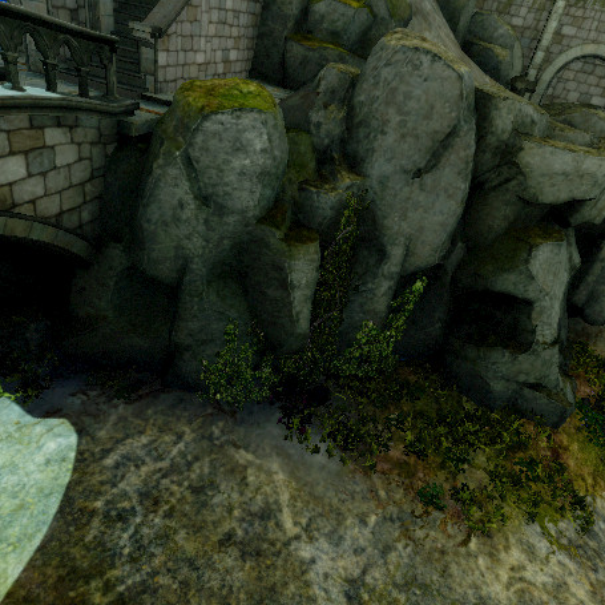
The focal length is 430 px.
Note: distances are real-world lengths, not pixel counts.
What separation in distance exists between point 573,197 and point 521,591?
8109mm

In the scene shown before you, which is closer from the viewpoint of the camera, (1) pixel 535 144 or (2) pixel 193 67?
(1) pixel 535 144

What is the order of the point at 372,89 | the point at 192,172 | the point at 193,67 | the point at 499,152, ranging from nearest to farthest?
the point at 192,172, the point at 372,89, the point at 499,152, the point at 193,67

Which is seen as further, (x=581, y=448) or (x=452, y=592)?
(x=581, y=448)

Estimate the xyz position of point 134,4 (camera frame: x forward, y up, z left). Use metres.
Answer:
(10.16, 7.67, 4.31)

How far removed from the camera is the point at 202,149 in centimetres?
767

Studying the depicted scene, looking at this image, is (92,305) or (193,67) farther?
(193,67)

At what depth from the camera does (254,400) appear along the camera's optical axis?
1088cm

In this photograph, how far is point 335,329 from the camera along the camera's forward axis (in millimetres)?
10833

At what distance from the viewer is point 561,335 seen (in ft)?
41.1

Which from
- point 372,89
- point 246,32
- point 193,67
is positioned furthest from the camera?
point 246,32

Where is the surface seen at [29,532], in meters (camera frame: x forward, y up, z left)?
(7.64, -3.75, 4.52)

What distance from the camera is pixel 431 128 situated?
8.84 m

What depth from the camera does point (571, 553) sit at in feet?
30.2

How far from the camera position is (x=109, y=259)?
8.70 meters

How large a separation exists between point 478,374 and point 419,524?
3.88 meters

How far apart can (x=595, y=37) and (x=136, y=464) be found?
24.4 metres

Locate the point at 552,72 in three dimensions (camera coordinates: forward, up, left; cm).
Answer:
(1904, 1105, -1198)

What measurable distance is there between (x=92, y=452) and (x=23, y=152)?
5974 mm

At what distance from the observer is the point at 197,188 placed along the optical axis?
807 centimetres

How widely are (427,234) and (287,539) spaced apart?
701 cm

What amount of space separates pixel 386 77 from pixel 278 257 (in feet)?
14.6

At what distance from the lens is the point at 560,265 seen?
10297 millimetres
